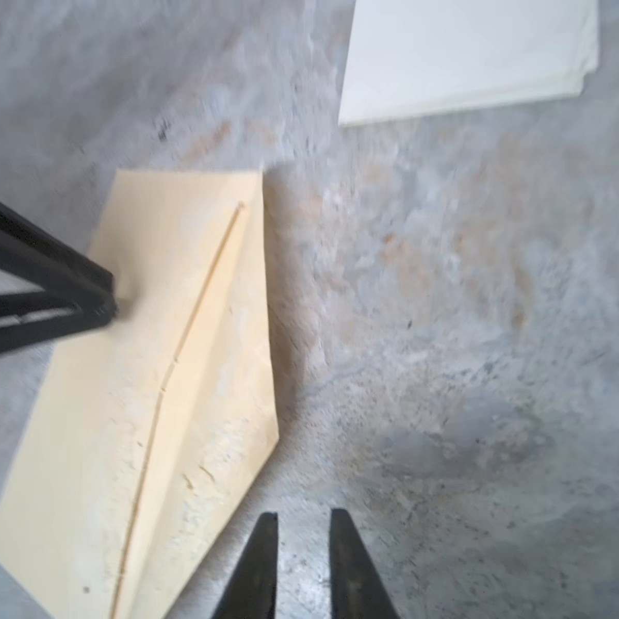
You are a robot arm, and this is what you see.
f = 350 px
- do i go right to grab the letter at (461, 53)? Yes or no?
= yes
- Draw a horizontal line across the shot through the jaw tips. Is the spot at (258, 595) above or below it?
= below
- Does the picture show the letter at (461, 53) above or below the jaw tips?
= above
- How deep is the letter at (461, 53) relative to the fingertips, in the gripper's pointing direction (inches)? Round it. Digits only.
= 5
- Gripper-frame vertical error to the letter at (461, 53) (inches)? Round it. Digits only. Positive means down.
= -5
